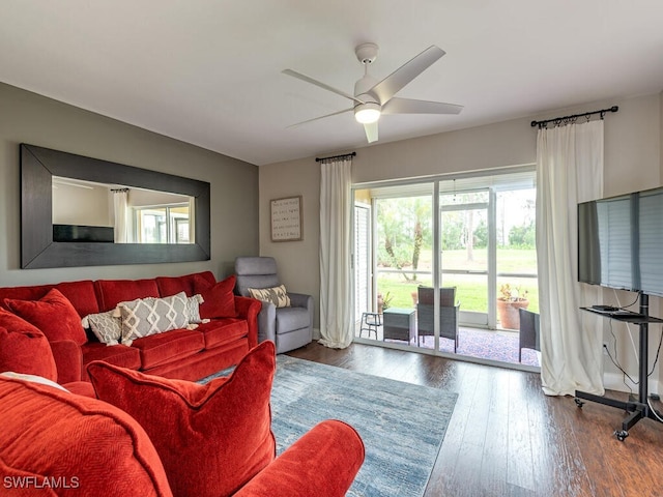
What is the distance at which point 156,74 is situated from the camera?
2.43 m

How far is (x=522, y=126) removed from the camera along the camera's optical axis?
3.26m

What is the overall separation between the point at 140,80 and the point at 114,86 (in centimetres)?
28

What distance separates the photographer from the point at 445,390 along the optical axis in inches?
114

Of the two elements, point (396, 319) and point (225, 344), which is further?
point (396, 319)

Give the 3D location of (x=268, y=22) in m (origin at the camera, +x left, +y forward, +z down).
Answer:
(0.37, 1.89, -1.34)

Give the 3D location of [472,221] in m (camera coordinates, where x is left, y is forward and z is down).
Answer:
(-1.64, 3.70, -0.32)

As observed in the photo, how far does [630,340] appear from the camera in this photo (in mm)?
2824

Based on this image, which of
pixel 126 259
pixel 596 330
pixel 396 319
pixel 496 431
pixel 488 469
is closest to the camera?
pixel 488 469

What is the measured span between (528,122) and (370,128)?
1871 millimetres

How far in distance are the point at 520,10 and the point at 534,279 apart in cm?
253

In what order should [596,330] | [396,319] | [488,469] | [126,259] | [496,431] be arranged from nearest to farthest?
[488,469] < [496,431] < [596,330] < [126,259] < [396,319]

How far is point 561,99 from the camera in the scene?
2.87 metres

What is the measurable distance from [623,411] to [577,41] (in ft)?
9.02

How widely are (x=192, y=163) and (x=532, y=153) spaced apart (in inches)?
156

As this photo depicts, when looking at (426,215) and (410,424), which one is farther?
(426,215)

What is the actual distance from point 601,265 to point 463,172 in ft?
5.25

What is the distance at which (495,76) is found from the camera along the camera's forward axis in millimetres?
2480

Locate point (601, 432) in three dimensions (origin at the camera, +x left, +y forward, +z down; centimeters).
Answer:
(-190, 224, 129)

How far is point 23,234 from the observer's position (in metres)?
2.68

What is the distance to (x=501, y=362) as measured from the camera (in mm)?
3449

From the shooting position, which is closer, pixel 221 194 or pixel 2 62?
pixel 2 62

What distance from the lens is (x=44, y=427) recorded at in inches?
18.0
